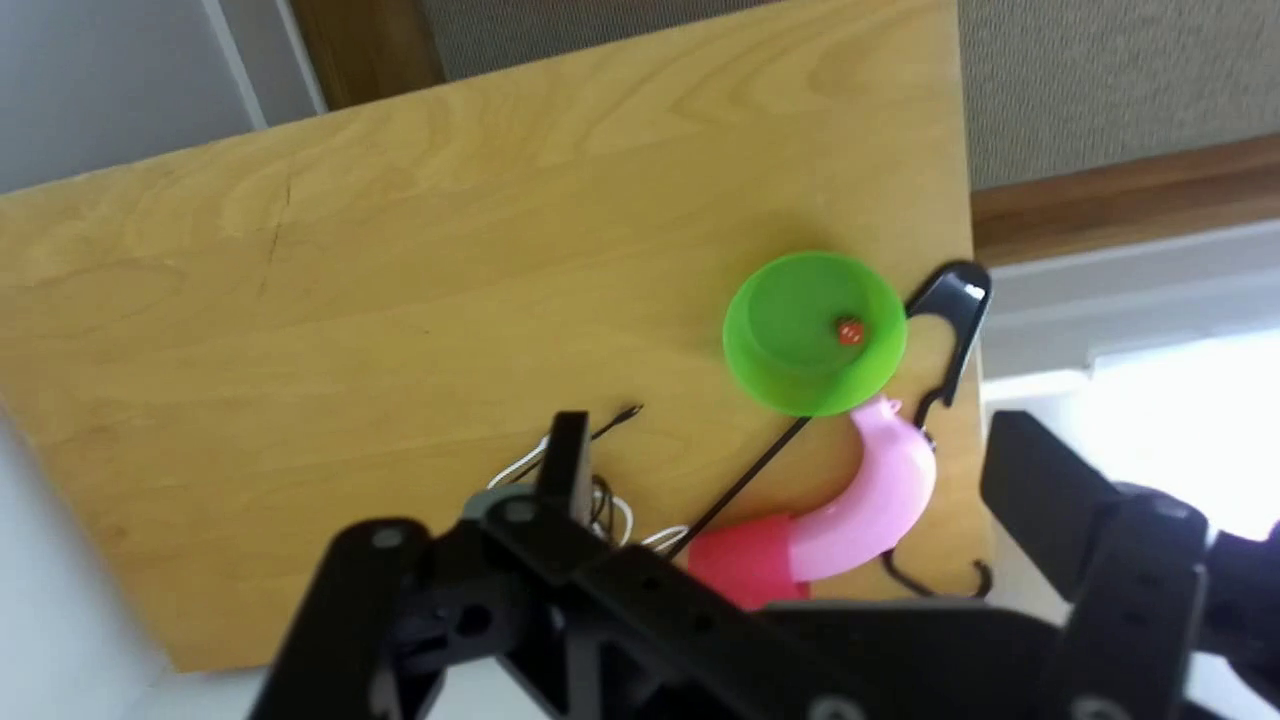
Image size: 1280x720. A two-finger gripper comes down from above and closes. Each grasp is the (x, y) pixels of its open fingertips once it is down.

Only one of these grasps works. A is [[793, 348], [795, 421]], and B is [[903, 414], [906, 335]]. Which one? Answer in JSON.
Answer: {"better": "A", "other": "finger_hits_object"}

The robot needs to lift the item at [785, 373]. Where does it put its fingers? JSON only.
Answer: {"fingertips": [[821, 342], [837, 416]]}

